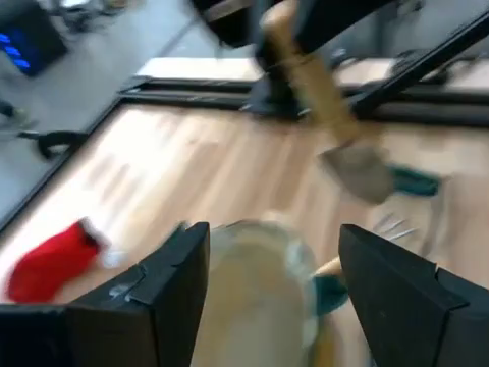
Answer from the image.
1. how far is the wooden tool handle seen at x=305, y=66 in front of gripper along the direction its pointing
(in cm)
The wooden tool handle seen at x=305, y=66: 8.5 cm.
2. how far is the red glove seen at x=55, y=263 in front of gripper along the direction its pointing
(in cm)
The red glove seen at x=55, y=263: 26.0 cm.
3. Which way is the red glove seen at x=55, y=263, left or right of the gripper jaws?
My answer: left.
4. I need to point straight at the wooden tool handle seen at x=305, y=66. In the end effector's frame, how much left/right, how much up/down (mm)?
You'd move 21 mm to the right and 55 mm up.
